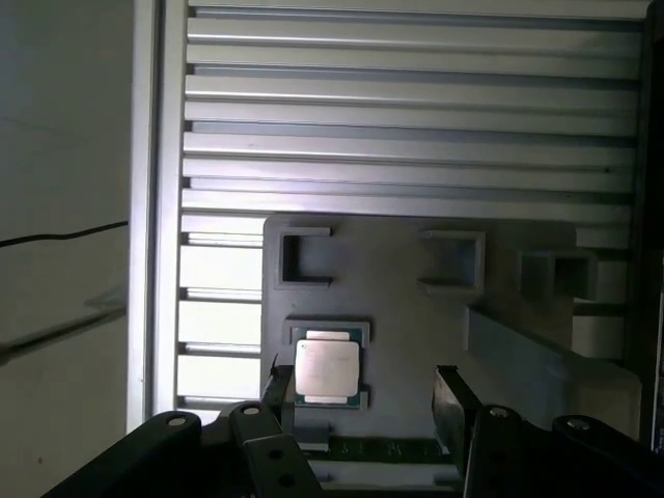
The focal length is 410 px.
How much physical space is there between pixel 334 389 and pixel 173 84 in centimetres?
23.8

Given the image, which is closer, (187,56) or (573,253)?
(573,253)

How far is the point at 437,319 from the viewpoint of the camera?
284 mm

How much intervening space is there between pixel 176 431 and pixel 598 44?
0.34 metres

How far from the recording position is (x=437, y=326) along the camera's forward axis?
0.932 ft

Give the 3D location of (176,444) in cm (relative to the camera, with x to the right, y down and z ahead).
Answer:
(-3.6, 4.4, 9.4)

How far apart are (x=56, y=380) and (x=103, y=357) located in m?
0.15

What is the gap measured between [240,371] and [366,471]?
11.4cm

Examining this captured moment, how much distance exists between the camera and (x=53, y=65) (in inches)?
43.82

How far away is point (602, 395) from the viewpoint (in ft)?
0.48

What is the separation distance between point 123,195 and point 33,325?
44.7 cm

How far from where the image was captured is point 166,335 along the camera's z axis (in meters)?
0.29

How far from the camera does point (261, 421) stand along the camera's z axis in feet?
0.34

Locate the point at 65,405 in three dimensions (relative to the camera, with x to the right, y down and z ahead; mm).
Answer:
(-755, 427, 1146)

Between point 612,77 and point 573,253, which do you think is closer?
point 573,253

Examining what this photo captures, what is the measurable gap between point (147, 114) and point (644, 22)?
13.63 inches

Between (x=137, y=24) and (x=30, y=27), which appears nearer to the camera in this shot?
(x=137, y=24)

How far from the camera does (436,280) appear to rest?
282 millimetres

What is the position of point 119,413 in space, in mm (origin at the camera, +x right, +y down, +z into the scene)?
(-600, 449, 1143)

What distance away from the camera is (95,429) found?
1148 millimetres

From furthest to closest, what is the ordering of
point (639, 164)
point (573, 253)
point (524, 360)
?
point (639, 164) → point (573, 253) → point (524, 360)

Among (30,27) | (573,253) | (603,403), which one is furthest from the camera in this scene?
(30,27)

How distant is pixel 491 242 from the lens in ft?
0.93
